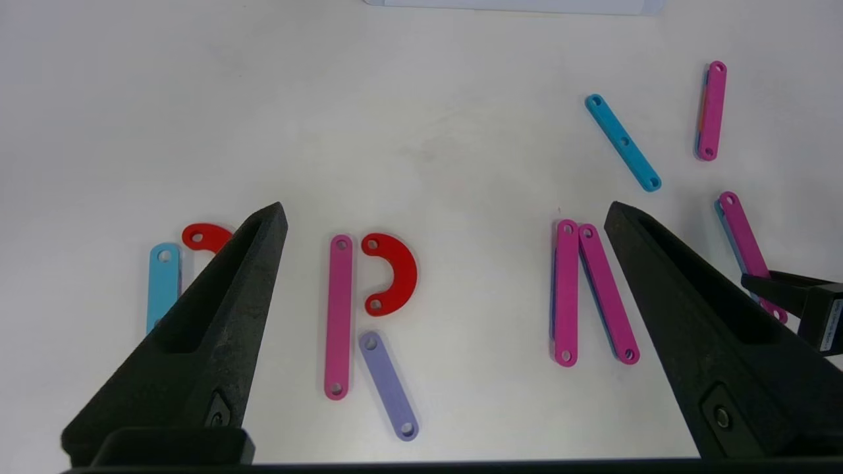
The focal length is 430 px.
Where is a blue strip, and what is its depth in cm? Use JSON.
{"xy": [630, 153], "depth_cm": 43.2}
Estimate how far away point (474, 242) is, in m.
0.380
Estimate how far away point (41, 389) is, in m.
0.292
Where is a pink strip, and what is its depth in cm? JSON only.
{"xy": [338, 344], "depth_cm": 33.1}
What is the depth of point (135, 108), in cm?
35.5
